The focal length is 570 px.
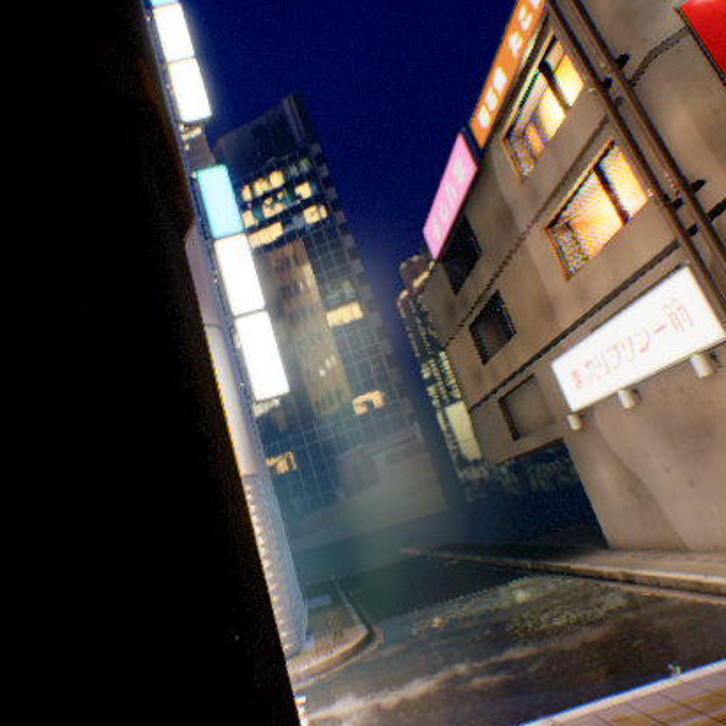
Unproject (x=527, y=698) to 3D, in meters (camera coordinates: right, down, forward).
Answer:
(2.11, 4.45, 7.97)

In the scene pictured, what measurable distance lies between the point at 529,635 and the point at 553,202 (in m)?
9.96

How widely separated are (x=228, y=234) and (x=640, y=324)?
15308 mm

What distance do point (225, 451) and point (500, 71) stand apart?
15.3 meters

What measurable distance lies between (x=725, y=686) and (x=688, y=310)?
695 cm

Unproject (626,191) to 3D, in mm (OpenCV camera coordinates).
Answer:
(5661, -3796, 13149)

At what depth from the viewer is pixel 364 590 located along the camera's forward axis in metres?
25.1

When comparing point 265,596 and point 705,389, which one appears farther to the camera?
point 705,389

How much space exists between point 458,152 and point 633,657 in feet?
48.8

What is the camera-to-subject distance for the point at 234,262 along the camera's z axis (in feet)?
71.5

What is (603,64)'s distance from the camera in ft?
36.9

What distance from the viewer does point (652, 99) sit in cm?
1091

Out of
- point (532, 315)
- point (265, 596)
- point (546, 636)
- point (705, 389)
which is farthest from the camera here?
point (532, 315)

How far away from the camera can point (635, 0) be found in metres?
10.8

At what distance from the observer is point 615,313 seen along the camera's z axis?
14.1m

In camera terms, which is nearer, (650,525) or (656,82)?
(656,82)

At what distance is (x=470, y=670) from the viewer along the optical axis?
387 inches

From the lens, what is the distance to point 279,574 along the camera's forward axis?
1457cm

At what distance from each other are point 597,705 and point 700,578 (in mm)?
5484

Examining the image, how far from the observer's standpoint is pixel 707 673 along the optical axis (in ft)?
22.2

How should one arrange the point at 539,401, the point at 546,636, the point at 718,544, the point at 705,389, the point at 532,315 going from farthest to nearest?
the point at 539,401
the point at 532,315
the point at 718,544
the point at 705,389
the point at 546,636

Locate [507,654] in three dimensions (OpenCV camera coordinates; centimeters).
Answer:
(238, 497, 1020)

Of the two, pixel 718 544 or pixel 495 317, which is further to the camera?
pixel 495 317
